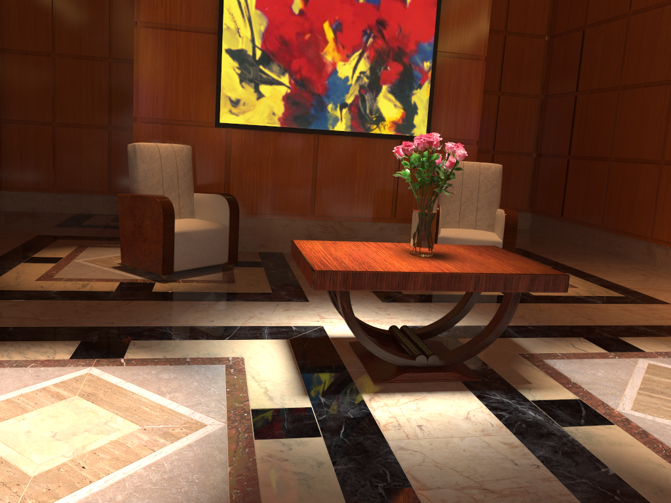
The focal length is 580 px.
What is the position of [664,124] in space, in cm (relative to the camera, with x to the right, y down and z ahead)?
(333, -105, 587)

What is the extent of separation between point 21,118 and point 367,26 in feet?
14.2

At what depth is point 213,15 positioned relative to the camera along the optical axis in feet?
16.5

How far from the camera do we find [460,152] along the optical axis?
2.64 m

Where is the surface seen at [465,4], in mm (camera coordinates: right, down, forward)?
(1219, -2101, 5443)

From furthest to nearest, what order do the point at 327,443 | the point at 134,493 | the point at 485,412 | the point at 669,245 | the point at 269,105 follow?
the point at 669,245 > the point at 269,105 > the point at 485,412 > the point at 327,443 > the point at 134,493

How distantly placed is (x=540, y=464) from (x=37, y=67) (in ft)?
22.7

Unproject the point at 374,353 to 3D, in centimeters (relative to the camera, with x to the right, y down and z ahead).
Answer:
(18, 57, 263)

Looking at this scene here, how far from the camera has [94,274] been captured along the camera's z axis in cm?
422

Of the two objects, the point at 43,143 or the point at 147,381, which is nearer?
the point at 147,381

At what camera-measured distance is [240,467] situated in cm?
187

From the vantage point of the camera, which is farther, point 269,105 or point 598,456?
point 269,105

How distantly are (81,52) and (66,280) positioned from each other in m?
3.91

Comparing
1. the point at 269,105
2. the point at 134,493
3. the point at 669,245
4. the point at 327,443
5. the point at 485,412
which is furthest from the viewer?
the point at 669,245

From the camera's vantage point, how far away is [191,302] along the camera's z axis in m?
3.68

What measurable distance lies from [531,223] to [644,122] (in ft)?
8.18

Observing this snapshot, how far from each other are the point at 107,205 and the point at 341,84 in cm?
363

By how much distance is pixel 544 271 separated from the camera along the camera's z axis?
2640mm

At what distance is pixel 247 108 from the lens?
5.14 metres

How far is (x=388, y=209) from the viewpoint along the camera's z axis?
5606 millimetres

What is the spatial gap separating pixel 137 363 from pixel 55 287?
5.00 ft

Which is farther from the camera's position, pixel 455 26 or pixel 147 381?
pixel 455 26

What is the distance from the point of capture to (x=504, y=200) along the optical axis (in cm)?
821
